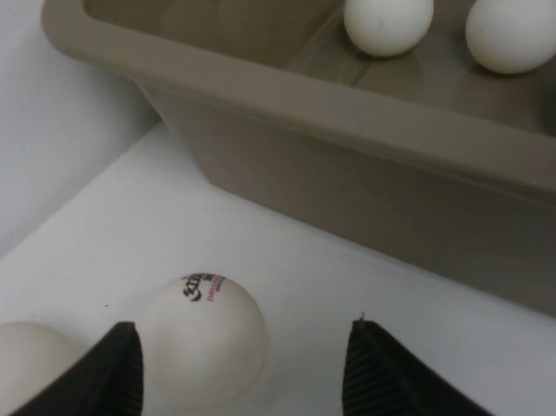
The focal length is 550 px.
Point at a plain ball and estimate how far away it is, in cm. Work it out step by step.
Location: (386, 23)
Edges: (346, 28), (427, 28)
Size in pixels = 427 - 346 = 81 px
True size ≈ 3.5 cm
Distance = focal length × true size / size in pixels = 550 × 3.5 / 81 = 23.8 cm
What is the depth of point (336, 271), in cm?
19.3
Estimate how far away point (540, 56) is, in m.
0.211
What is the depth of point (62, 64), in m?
0.213
